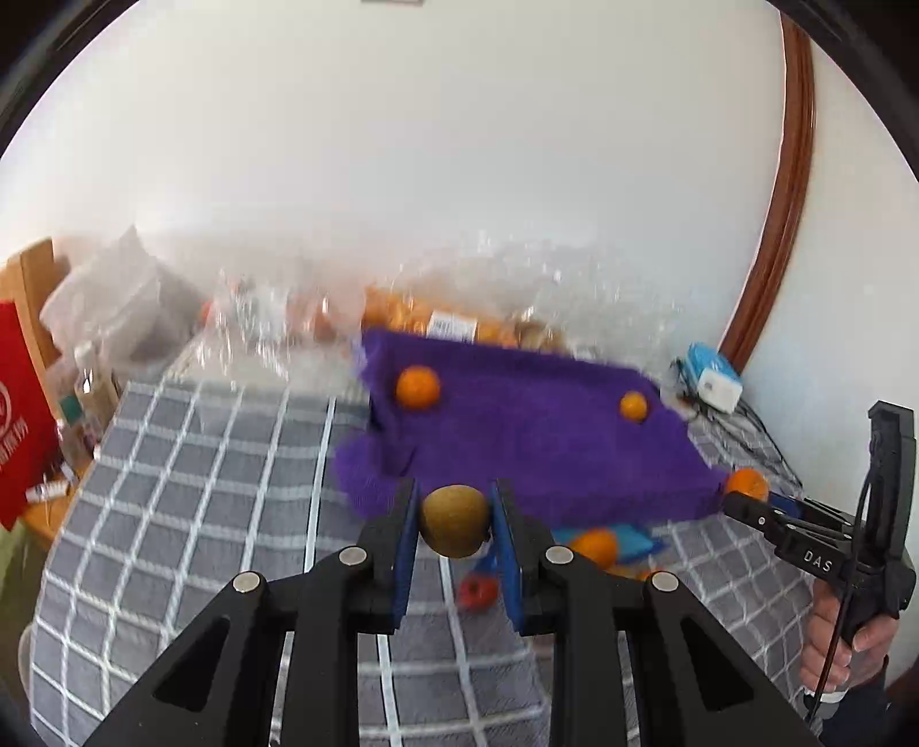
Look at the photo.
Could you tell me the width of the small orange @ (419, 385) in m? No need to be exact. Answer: 0.04
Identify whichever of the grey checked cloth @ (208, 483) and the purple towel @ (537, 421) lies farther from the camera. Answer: purple towel
